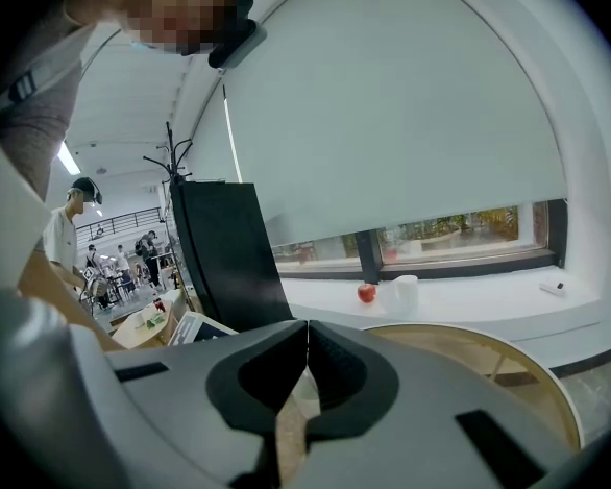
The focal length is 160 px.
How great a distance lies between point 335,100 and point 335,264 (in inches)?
37.38

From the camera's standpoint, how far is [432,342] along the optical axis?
28.5 cm

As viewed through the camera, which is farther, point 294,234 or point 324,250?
point 324,250

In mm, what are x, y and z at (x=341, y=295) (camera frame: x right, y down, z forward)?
(175, 251, 738)

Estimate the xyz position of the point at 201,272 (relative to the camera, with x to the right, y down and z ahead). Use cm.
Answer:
(-38.6, 10.3, 52.5)

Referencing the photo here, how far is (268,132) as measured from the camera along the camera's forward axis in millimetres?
847

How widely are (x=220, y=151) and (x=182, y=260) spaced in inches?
49.57

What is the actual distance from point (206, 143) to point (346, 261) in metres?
1.937

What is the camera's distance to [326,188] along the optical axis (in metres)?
0.712

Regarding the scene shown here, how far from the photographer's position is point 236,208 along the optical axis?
0.665 m

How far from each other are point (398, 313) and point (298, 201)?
70.6cm

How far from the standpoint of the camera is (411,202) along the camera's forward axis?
0.497m

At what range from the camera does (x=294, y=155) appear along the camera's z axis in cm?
77.8

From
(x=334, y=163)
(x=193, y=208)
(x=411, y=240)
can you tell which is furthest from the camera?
(x=411, y=240)

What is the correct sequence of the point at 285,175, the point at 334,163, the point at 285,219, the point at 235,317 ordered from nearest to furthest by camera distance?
the point at 235,317, the point at 334,163, the point at 285,175, the point at 285,219

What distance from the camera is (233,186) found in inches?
26.07

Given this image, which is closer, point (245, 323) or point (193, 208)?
point (193, 208)

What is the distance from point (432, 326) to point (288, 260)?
1260mm

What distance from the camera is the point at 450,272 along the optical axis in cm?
51.9

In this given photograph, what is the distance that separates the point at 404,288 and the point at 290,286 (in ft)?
2.437

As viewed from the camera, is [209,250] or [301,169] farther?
[301,169]

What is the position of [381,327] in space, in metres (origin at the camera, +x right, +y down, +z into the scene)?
(0.203, 0.226, 0.369)

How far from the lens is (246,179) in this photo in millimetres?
1113
